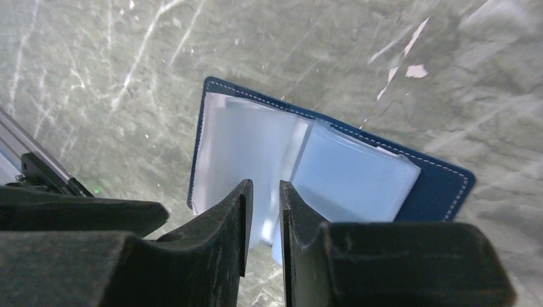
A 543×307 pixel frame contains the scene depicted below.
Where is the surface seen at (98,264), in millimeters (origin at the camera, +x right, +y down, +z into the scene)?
(-20, 13, 31)

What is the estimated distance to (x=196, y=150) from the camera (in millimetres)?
214

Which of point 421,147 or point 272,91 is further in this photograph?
point 272,91

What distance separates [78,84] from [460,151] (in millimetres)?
319

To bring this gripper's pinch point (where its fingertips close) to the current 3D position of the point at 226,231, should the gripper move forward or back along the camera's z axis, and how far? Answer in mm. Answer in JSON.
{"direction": "back", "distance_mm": 69}

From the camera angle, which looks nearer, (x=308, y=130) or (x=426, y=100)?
(x=426, y=100)

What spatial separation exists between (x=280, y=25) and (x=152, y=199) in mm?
194

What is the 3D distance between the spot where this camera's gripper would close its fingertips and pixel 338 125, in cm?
5.3

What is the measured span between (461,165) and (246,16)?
0.471 ft

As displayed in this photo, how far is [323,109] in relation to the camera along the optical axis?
15.9 cm

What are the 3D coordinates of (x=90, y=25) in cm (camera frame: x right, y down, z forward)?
(-16.1, -11.0, 23.7)

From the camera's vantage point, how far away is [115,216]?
12.6cm

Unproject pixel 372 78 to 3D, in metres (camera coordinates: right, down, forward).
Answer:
(0.050, -0.038, 0.143)

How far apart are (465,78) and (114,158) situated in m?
0.29

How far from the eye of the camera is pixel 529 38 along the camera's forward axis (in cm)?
11.1

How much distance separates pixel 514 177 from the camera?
0.12m

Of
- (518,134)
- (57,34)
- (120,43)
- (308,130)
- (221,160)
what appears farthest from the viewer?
(57,34)

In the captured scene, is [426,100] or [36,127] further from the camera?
[36,127]

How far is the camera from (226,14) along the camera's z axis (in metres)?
0.17

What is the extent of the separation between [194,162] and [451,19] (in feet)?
0.60

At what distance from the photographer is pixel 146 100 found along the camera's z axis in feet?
0.74

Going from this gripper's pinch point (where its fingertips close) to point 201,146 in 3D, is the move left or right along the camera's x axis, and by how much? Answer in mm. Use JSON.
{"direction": "left", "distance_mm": 50}

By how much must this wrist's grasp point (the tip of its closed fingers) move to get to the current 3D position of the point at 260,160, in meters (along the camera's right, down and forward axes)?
(-0.005, -0.013, 0.038)

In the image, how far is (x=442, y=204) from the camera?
0.14 meters

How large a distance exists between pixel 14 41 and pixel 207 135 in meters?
0.28

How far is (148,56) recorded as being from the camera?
0.21 metres

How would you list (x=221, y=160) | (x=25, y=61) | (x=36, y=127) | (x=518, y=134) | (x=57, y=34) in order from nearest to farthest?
(x=518, y=134) → (x=221, y=160) → (x=57, y=34) → (x=25, y=61) → (x=36, y=127)
